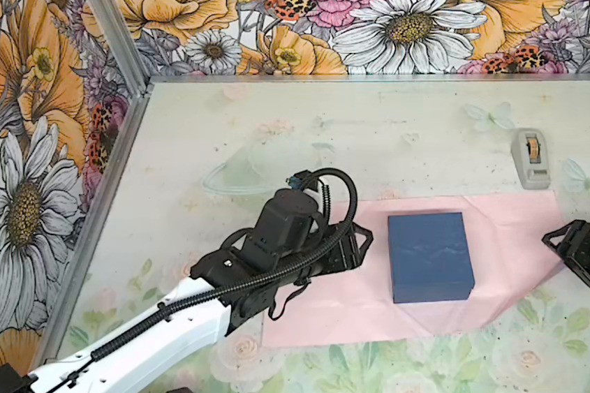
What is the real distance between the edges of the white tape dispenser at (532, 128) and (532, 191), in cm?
13.2
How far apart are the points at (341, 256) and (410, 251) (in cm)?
21.6
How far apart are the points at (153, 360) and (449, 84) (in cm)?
92.3
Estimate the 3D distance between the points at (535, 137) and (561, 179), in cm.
10.0
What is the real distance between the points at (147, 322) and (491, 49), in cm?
96.3
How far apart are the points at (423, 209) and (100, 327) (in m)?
0.588
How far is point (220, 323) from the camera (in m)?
0.554
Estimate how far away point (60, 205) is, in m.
0.971
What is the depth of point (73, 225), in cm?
101.4
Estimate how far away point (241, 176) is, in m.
1.067
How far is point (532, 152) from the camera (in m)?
1.057
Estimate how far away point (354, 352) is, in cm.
84.6
